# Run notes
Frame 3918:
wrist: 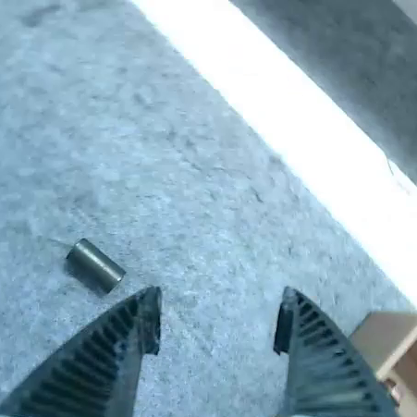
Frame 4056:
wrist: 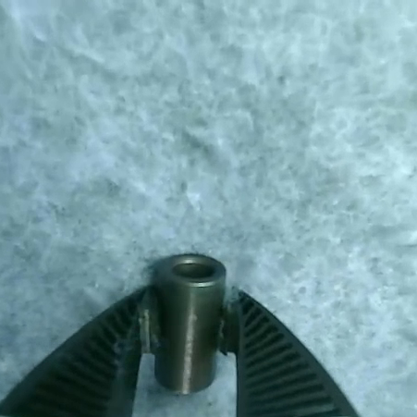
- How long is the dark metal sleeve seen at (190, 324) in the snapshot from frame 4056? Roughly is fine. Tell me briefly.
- Looks like 4cm.
